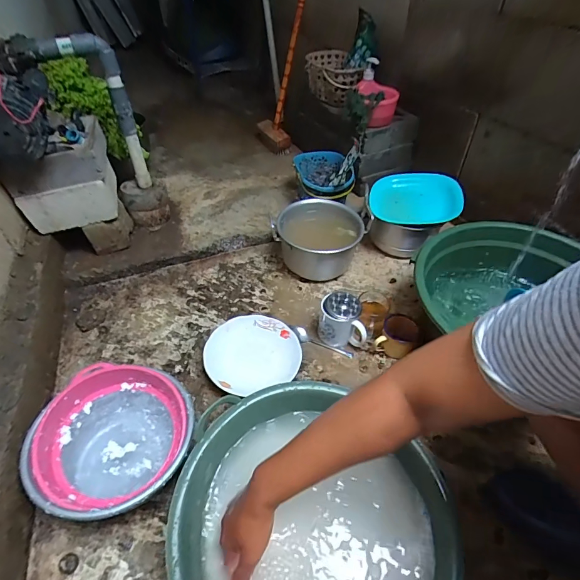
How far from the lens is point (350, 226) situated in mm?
955

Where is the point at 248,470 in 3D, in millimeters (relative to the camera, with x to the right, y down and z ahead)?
(-62, 270, 552)

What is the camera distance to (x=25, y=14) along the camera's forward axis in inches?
46.96

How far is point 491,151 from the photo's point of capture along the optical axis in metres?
0.913

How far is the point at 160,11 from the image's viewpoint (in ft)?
6.835

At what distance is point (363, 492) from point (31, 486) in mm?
452

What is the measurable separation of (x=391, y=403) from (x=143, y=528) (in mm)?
454

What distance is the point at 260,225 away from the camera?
1.072 metres

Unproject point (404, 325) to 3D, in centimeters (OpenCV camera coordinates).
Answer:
(24.2, 7.4, 77.4)

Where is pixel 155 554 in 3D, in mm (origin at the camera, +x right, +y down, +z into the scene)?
(-198, 388, 540)

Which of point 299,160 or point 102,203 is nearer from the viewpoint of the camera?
point 102,203

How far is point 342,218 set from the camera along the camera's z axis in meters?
0.972

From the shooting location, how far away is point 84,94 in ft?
3.265

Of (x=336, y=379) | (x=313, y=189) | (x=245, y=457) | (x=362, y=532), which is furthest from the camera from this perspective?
(x=313, y=189)

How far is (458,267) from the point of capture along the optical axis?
34.19 inches

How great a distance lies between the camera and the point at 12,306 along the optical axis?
0.690 m

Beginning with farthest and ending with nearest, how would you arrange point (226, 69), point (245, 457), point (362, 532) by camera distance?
point (226, 69), point (245, 457), point (362, 532)

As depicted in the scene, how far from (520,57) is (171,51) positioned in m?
2.009

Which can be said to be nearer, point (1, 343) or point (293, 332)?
point (1, 343)

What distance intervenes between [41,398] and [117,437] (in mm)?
166

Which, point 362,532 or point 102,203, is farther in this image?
point 102,203

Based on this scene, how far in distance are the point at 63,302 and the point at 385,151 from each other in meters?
0.958

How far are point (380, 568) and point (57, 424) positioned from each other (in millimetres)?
518
